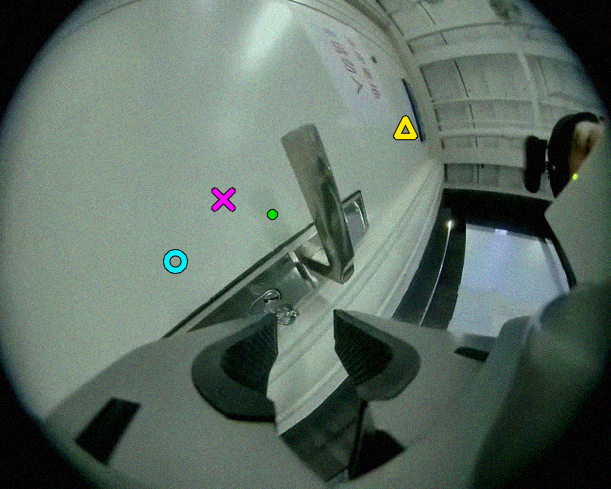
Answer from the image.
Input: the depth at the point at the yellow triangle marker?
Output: roughly 32 cm
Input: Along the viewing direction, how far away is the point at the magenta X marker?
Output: roughly 11 cm
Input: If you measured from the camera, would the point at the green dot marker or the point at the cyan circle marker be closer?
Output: the point at the cyan circle marker
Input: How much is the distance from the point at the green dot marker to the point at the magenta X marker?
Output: roughly 5 cm
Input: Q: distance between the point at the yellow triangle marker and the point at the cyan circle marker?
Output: roughly 60 cm
